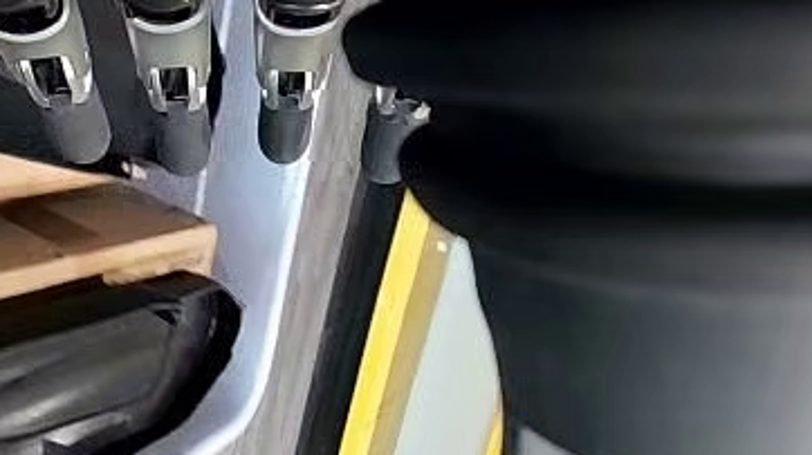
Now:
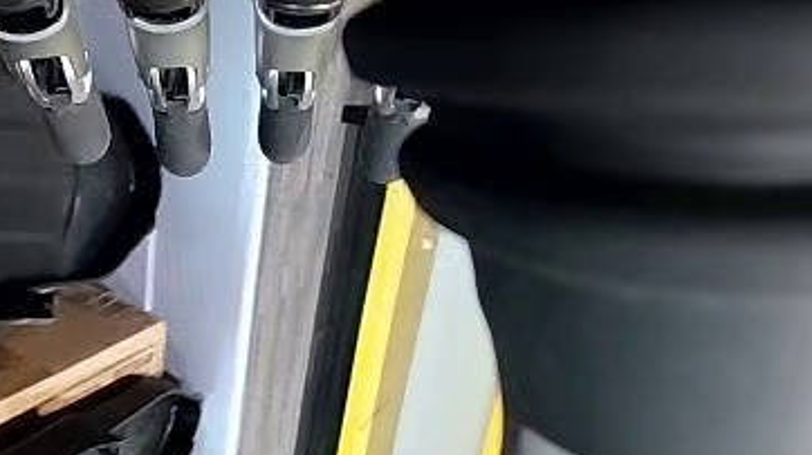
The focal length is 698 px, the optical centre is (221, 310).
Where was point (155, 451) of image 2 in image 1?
[197, 353]
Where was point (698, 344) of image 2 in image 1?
on the gripper
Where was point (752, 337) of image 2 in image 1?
on the gripper
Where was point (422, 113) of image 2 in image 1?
on the gripper
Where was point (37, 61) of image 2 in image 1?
on the gripper
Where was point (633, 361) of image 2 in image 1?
on the gripper
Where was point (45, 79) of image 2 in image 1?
on the gripper
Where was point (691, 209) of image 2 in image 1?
on the gripper
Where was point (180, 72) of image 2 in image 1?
on the gripper
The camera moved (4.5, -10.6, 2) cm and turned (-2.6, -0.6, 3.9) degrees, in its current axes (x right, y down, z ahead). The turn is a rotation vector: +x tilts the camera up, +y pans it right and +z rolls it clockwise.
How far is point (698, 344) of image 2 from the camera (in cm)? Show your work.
In image 1: it moves with the camera, so can't triangulate
Depth by eye ≈ 6.2 cm
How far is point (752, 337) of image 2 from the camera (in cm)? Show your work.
In image 1: it moves with the camera, so can't triangulate
Depth by eye ≈ 6.0 cm
